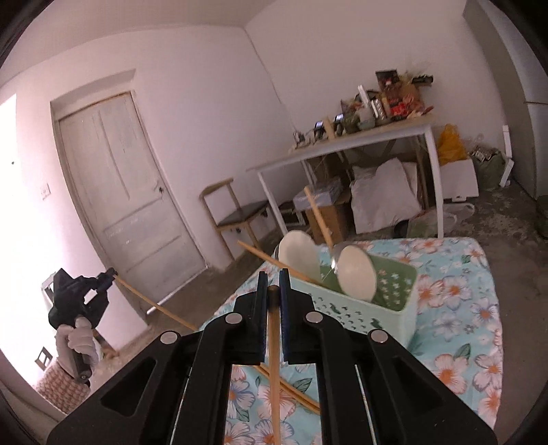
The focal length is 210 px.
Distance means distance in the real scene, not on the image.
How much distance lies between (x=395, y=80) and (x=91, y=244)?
2.662 metres

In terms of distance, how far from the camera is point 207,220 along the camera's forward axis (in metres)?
1.834

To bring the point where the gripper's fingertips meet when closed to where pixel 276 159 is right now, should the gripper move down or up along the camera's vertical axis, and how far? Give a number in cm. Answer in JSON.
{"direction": "up", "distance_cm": 45.2}

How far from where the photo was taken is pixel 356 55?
1.477 m

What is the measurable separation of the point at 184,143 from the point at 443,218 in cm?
199.7

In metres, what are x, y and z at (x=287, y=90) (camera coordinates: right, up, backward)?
(0.198, 1.719, -2.261)

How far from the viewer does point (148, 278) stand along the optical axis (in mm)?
1622

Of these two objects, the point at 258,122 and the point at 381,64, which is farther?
the point at 258,122

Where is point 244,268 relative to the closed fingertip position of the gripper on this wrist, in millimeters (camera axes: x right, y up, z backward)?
(-225, -316, -1603)

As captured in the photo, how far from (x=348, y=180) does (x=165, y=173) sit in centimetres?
157.9

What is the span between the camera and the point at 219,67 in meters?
1.851

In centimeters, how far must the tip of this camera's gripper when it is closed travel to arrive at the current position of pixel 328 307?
14.3

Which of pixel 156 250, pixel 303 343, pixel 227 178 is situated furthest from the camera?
pixel 227 178

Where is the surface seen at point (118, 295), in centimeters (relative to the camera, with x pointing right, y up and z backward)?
(-116.1, -52.8, -123.0)

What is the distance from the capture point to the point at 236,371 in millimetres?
288

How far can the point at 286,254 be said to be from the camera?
29.6cm

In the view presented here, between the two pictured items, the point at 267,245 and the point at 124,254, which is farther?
the point at 267,245

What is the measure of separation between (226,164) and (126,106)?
3.935 feet

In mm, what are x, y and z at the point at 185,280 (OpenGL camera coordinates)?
(-824, -516, -1861)

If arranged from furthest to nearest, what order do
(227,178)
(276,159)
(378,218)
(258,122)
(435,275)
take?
(258,122) → (227,178) → (378,218) → (276,159) → (435,275)

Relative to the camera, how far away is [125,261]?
147.8 centimetres

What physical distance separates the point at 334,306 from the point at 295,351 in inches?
7.14

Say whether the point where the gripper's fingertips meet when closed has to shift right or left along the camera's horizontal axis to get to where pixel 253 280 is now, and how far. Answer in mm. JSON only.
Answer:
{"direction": "left", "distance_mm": 48}

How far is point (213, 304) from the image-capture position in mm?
1402

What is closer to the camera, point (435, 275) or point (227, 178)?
point (435, 275)

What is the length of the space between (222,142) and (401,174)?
161.9 cm

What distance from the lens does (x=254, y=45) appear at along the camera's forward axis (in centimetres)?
211.3
